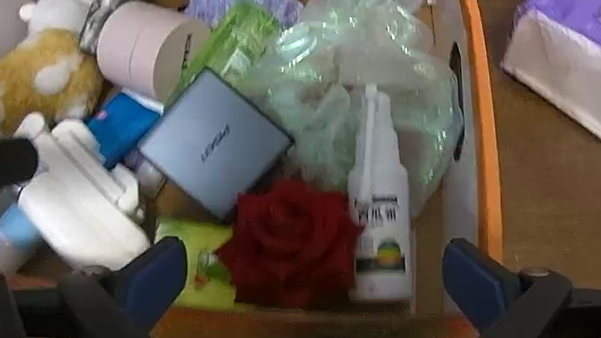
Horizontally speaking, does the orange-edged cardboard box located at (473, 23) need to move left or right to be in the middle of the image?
left

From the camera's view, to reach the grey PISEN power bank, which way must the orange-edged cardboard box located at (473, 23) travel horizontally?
left

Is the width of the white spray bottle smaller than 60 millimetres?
yep

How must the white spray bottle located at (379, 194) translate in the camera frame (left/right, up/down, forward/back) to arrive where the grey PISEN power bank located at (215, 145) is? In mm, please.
left 75 millimetres, up 21 millimetres and forward 16 millimetres

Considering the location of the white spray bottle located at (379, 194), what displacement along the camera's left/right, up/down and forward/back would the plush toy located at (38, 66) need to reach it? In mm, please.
right 197 millimetres, down 67 millimetres and back 48 millimetres

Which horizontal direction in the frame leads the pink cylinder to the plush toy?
left

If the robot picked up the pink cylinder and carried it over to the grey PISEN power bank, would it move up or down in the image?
down

